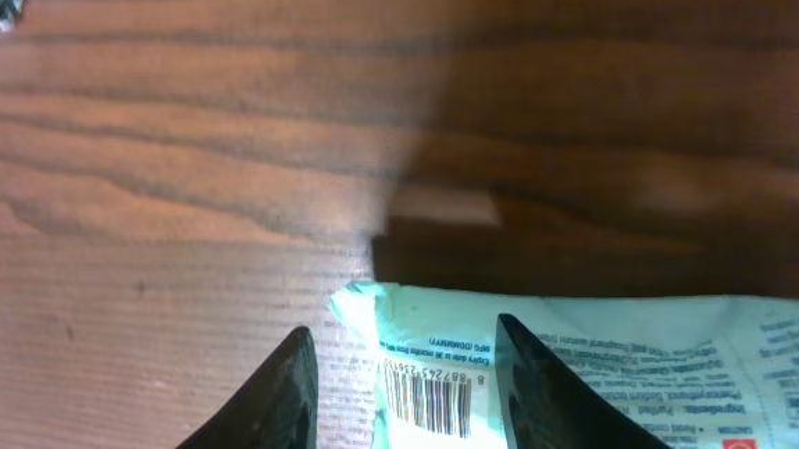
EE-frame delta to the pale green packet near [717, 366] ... right 7.2cm / down 0.4cm / forward 0.3cm
